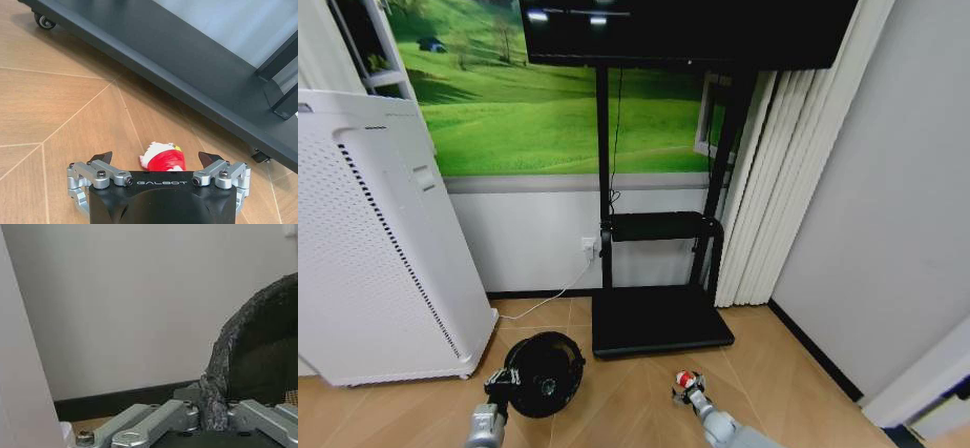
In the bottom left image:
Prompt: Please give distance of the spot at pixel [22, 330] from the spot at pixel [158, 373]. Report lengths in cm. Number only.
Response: 37.7

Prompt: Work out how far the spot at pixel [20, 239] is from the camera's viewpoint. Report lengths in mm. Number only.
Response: 878

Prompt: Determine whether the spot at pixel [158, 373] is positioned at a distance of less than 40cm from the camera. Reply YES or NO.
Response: NO.

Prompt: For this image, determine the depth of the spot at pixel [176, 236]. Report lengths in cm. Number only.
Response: 82.9

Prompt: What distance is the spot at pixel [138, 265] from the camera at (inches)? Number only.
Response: 34.0

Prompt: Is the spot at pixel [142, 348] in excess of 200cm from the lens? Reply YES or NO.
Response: NO.

